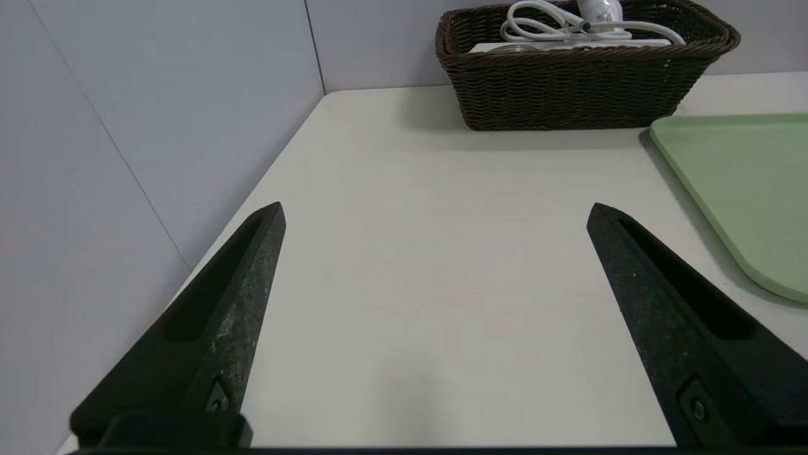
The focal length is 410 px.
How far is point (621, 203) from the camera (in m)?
0.364
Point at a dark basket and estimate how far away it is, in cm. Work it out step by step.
Position in the image: (584, 88)
Opposite edges: (445, 70), (715, 60)
Apparent size = sqrt((715 - 445)**2 + (70 - 60)**2) = 270 px
True size ~ 25.8 cm
Distance = focal length * true size / apparent size = 410 * 25.8 / 270 = 39.2 cm
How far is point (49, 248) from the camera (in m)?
0.241
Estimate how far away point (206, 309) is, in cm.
8.0
